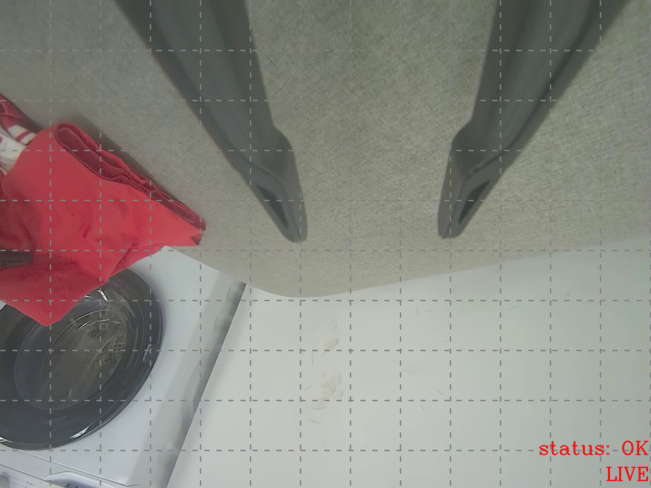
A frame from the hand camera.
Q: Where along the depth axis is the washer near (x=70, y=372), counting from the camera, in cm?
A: 92.7
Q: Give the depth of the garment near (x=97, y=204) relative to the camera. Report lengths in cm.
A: 30.9
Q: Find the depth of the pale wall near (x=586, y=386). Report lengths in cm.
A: 33.7
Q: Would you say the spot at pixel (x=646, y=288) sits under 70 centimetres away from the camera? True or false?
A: True
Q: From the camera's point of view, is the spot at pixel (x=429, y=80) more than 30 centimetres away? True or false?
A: False
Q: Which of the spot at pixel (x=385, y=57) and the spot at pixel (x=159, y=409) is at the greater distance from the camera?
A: spot at pixel (x=159, y=409)
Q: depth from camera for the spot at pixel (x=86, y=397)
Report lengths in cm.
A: 89.1
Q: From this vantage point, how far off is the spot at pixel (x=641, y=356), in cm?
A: 31.0
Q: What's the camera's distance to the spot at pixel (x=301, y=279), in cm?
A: 46.1
